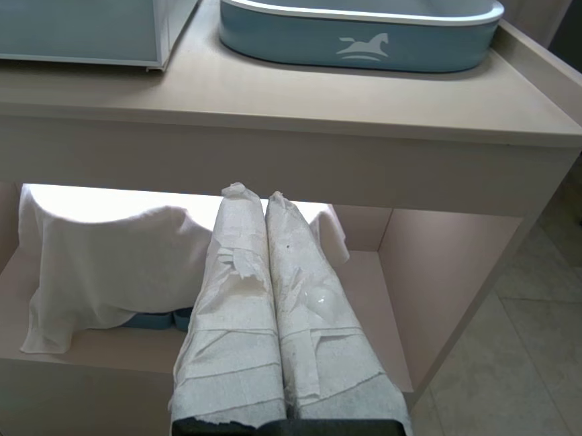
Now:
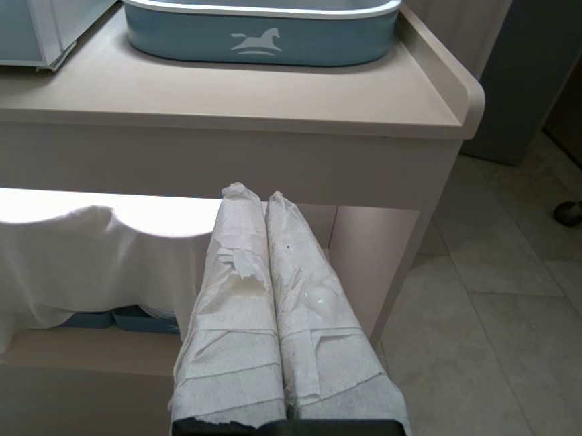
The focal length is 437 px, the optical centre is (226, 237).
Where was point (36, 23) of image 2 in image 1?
[156, 23]
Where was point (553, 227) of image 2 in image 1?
[581, 234]
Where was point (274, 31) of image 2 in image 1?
[383, 37]
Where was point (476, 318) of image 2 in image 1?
[510, 324]
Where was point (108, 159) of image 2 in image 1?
[218, 161]
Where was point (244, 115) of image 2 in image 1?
[369, 120]
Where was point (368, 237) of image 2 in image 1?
[442, 242]
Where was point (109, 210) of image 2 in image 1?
[182, 211]
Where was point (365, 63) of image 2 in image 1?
[465, 70]
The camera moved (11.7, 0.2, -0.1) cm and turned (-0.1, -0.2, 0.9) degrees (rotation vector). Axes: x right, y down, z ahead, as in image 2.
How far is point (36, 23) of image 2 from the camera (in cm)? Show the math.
Same point in image 1: (156, 23)
Lens distortion: small
Without the rotation = (156, 23) rotated by (0.1, 0.2, -0.9) degrees = (154, 23)
Disparity in x = 154 - 36 = 118 px
Pixels from centre = 154 - 226 = -72 px
Depth = (focal length · move right - pixels from centre · move ahead) / disparity = (437 · 11.7 - (-72) · (-0.1)) / 118 = (5112.9 - 7.2) / 118 = 5105.7 / 118 = 43.3 cm
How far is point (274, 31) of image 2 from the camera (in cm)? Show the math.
Same point in image 1: (383, 37)
Lens distortion: small
Without the rotation = (383, 37) rotated by (0.1, 0.2, -0.9) degrees = (382, 33)
Disparity in x = 382 - 274 = 108 px
Pixels from centre = 382 - 226 = 156 px
Depth = (focal length · move right - pixels from centre · move ahead) / disparity = (437 · 11.7 - 156 · (-0.1)) / 108 = (5112.9 - (-15.6)) / 108 = 5128.5 / 108 = 47.5 cm
